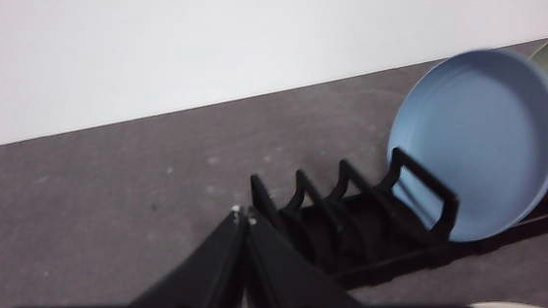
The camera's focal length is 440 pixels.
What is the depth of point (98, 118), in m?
0.789
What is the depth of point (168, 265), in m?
0.477
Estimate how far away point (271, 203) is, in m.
0.436
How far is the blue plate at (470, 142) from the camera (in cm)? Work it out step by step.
True span ≈ 19.8 cm
Edges: (467, 52), (467, 242)
Span in the image = 242 - 52 = 190 px
Distance = focal length · true span / span in the image = 440 · 19.8 / 190 = 45.9 cm
